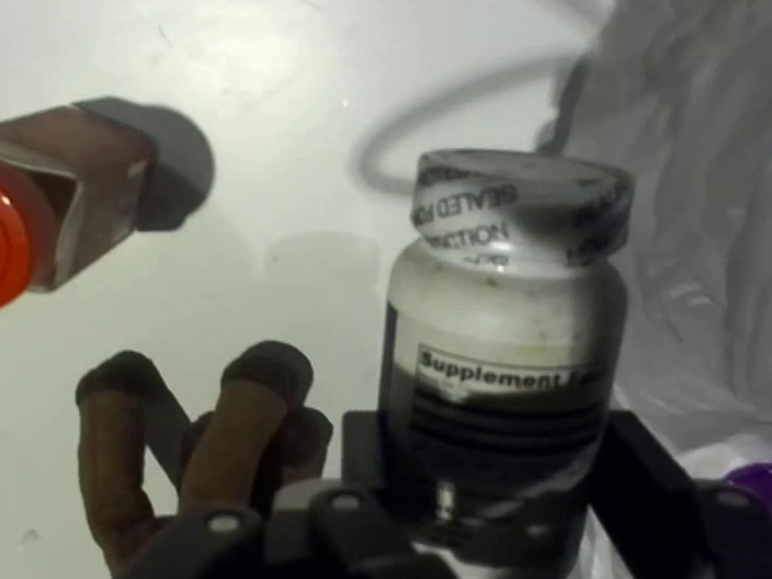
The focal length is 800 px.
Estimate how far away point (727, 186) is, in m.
0.285
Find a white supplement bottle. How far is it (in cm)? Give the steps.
Location: (509, 297)
Endpoints: (384, 356), (610, 393)
Apparent size = √((610 - 384)² + (393 - 356)²) = 229 px
Real size ≈ 4.3 cm
Depth = focal length × real size / apparent size = 800 × 4.3 / 229 = 15.0 cm
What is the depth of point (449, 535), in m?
0.155
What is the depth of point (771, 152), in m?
0.278
